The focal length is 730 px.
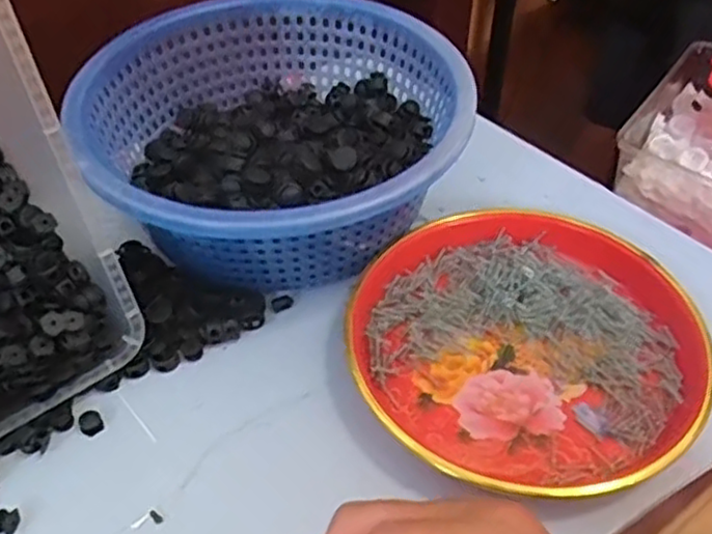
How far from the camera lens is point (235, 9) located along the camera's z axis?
604 mm

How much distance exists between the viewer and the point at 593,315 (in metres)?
0.480

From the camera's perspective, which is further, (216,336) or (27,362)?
(216,336)

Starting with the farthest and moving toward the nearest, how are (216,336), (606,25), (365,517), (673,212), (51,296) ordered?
(606,25) → (673,212) → (216,336) → (51,296) → (365,517)

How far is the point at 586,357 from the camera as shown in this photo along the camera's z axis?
1.530ft

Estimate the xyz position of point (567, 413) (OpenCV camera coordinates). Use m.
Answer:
(0.128, 0.089, 0.440)

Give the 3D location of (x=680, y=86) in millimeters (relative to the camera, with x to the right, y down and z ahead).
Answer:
(510, -284, 1149)

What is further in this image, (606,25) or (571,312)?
(606,25)

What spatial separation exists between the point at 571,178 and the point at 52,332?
413 mm

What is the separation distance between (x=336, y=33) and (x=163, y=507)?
0.401m

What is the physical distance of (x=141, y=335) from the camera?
456 mm

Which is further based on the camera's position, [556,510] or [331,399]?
[331,399]

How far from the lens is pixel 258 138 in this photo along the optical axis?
528mm

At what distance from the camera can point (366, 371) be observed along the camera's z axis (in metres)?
0.454

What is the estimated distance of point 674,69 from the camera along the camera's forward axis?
3.638ft

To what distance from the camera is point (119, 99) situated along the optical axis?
0.558 m

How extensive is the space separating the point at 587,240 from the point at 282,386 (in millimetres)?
239

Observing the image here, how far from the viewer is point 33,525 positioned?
0.394 meters

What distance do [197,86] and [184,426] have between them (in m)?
0.307

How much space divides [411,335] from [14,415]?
0.244 m

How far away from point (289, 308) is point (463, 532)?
294 millimetres

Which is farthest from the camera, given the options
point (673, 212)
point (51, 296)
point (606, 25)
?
point (606, 25)

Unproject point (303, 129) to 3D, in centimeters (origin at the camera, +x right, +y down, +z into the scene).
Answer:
(-3.8, -10.1, 53.9)
